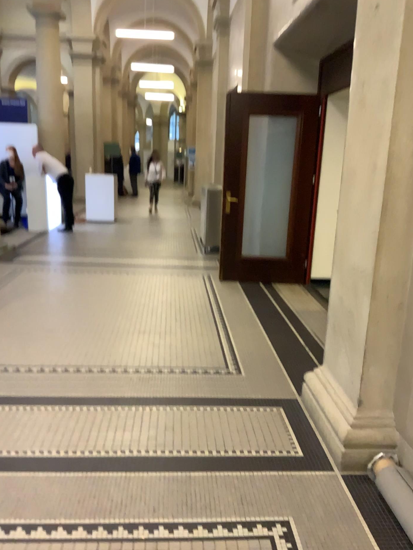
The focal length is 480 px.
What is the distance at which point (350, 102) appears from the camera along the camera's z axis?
239cm

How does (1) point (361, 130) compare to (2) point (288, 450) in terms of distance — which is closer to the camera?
(1) point (361, 130)

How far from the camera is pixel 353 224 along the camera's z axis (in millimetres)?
2408

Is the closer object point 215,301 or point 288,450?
point 288,450

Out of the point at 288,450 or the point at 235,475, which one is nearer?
the point at 235,475

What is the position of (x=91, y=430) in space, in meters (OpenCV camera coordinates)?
(-0.63, 0.84, 2.59)

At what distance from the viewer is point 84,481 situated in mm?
2167

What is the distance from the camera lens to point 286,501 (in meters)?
2.12

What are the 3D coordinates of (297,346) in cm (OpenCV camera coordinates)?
(71, 55, 370)

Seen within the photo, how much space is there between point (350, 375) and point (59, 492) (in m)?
1.50

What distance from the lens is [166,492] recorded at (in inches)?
84.4

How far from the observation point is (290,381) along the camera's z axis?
3.23m

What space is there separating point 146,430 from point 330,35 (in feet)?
12.5

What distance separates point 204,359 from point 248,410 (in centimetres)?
70

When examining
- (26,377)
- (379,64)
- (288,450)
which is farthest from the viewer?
(26,377)

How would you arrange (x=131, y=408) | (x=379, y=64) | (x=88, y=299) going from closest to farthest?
(x=379, y=64) < (x=131, y=408) < (x=88, y=299)

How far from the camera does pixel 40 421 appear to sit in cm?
266

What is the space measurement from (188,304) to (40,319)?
1.31 m

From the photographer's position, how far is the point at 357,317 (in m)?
2.36

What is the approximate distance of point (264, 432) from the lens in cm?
260

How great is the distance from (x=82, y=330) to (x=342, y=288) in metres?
2.22

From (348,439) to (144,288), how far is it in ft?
9.22

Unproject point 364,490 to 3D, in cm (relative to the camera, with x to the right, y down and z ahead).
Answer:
(72, 99, 220)
